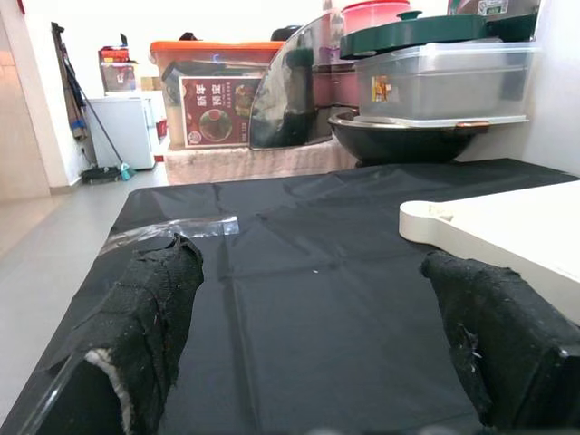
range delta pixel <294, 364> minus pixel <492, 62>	-41.2 cm
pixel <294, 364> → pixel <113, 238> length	27.9 cm
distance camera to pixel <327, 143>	98.7 cm
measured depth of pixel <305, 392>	21.2 cm
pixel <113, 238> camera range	41.3 cm
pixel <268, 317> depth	27.7 cm
